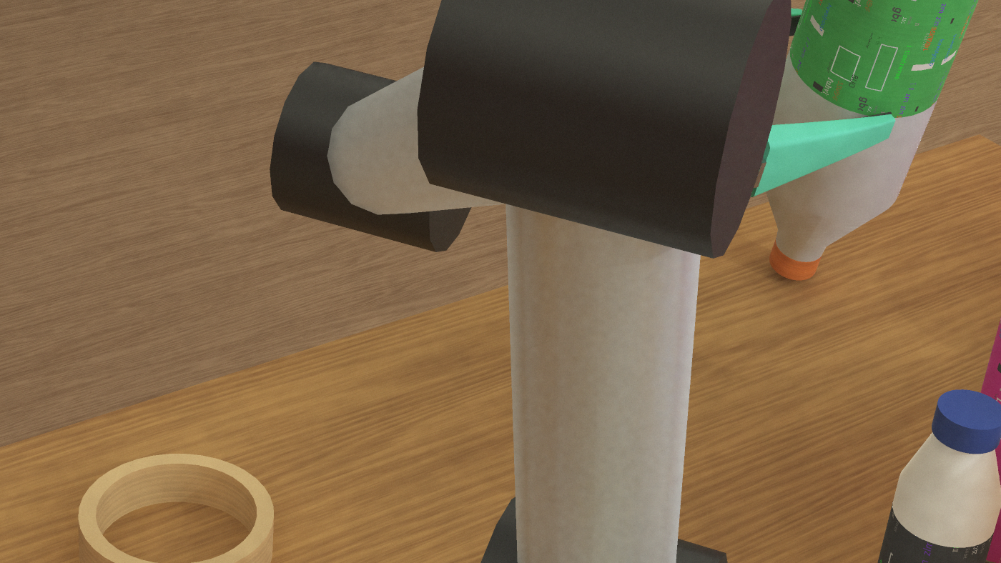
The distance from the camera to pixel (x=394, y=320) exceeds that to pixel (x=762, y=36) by 182.2 centimetres.
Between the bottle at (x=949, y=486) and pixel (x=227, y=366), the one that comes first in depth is the bottle at (x=949, y=486).
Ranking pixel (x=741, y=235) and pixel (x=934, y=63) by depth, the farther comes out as pixel (x=741, y=235).
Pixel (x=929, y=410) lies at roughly 112.3 centimetres from the camera.
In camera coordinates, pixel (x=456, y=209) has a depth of 100.3 centimetres.
